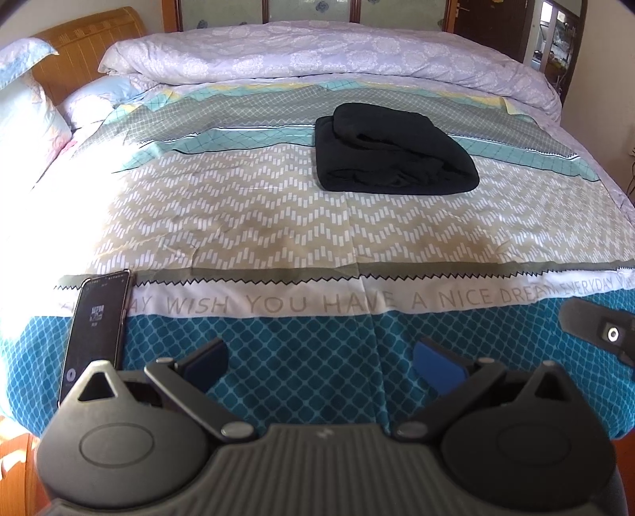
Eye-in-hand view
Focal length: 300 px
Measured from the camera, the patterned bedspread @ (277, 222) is 32.2 centimetres away.
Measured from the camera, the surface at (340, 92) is 61.6 centimetres away.
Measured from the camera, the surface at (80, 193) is 36.9 centimetres away.
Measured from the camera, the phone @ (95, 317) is 21.9 centimetres away.
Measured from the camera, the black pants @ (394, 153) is 34.1 centimetres away.
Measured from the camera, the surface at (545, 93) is 72.9 centimetres away.
